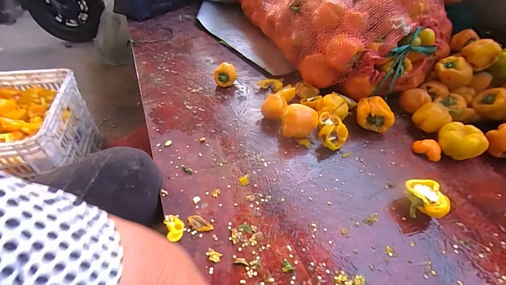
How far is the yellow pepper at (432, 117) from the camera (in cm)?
54.4
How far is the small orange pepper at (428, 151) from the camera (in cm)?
50.6
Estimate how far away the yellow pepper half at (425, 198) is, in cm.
40.2
